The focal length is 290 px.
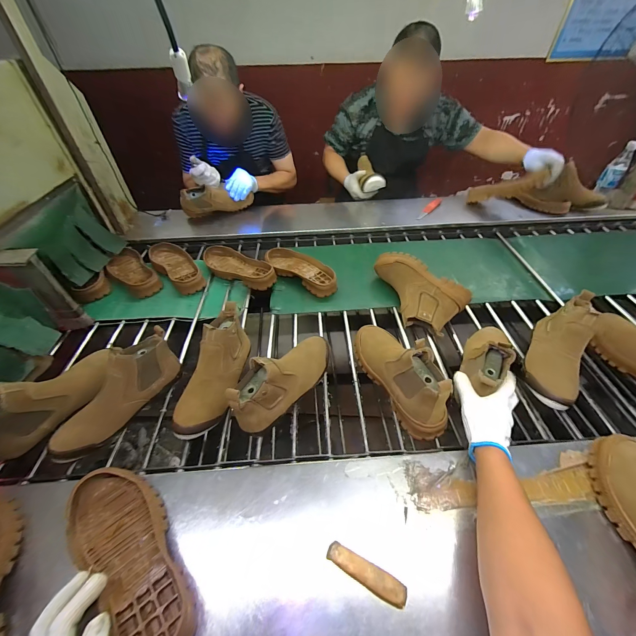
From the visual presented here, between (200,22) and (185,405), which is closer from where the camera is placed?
(185,405)

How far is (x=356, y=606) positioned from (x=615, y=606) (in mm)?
344

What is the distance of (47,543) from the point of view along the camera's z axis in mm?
420

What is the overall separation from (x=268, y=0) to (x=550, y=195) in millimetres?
1697

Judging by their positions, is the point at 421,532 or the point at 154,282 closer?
the point at 421,532

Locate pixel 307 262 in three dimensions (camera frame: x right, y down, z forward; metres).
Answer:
(-0.032, -0.173, 0.896)

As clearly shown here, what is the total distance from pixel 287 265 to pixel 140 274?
46.2 cm

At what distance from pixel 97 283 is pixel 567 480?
1168 millimetres

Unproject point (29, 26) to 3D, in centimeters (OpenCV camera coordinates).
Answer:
(-72.8, -73.7, 72.4)

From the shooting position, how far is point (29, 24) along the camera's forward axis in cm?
72.4

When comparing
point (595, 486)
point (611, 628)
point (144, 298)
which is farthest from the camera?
point (144, 298)

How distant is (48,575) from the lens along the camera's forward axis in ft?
1.293

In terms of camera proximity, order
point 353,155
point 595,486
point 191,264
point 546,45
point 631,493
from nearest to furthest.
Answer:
point 631,493
point 595,486
point 191,264
point 353,155
point 546,45

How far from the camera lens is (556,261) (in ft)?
3.338

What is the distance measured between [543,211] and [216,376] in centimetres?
131.4

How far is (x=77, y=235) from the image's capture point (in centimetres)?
83.3

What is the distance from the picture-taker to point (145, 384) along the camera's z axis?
1.881ft

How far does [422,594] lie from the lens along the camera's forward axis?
38.8 cm

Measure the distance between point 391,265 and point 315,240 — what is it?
0.364 metres

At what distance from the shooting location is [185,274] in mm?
892

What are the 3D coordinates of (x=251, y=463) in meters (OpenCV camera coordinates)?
(-0.123, 0.268, 0.527)

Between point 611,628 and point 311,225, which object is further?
point 311,225

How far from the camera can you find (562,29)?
1756 mm
